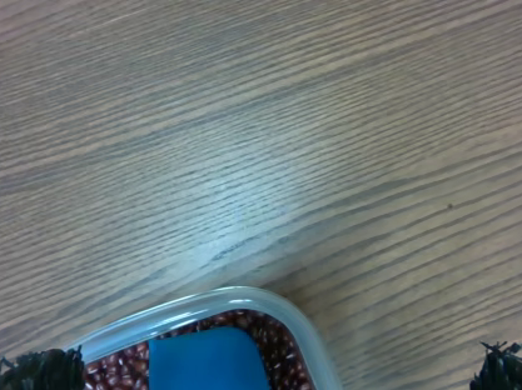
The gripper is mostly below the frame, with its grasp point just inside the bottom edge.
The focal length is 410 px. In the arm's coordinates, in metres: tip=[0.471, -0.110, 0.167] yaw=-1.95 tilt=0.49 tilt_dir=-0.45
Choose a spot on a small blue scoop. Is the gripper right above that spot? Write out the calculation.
Small blue scoop: pixel (209, 389)
Spot straight below the gripper: (275, 306)
Gap right in the image ≈ -0.027 m
Gap up in the image ≈ -0.030 m
Image right, in the arm's axes = (cos(yaw), sin(yaw)) = (cos(-1.95), sin(-1.95)) = (-0.370, -0.929)
Image up, in the arm's axes = (-sin(yaw), cos(yaw)) = (0.929, -0.370)
Move = gap right × image right + gap up × image up = -0.027 × (-0.370, -0.929) + (-0.030) × (0.929, -0.370) = (-0.018, 0.036) m
Target = tip + move = (0.471, -0.110) + (-0.018, 0.036) = (0.453, -0.074) m
Length of the move = √((-0.018)² + 0.036²) = 0.040 m
Lined up (within 0.02 m)? 0.040 ≥ 0.02, so no
